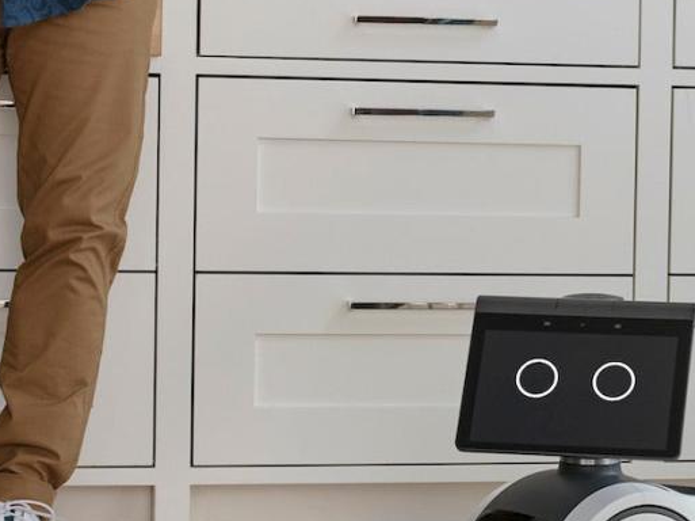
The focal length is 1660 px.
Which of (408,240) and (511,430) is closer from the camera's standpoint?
(511,430)

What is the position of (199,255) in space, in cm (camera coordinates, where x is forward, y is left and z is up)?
(259, 23, 1)

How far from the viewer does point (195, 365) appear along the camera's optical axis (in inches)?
103

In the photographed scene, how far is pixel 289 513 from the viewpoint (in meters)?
2.70

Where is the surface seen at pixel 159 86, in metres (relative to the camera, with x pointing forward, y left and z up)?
(2.57, 0.29, 0.27)

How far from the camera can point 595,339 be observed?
184cm

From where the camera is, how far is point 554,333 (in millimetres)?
1852

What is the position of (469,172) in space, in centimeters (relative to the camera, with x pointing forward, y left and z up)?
(267, -20, 14)

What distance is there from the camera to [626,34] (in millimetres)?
2687

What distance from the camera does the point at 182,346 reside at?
2.60 metres

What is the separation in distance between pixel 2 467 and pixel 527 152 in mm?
971

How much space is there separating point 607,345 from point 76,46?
0.92 m

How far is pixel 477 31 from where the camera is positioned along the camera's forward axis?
265 centimetres

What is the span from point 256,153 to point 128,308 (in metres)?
0.31

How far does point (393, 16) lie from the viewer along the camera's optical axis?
8.59ft

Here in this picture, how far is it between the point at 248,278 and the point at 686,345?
956 mm

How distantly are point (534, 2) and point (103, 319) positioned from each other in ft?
2.83

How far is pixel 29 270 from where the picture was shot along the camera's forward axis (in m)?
2.38

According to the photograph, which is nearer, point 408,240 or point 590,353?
point 590,353

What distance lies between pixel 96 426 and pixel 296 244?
42 centimetres
